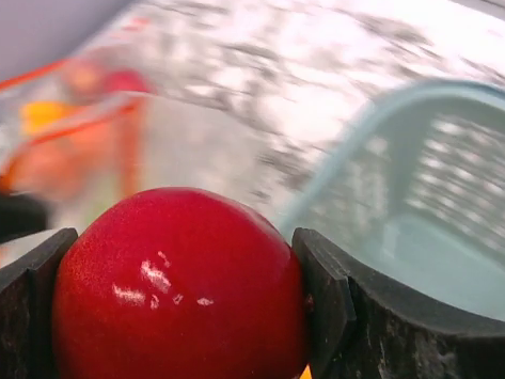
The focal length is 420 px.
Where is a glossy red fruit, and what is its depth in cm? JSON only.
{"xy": [180, 318], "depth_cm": 9.6}
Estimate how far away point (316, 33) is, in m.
0.558
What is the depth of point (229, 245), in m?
0.107
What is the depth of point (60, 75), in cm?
58.6
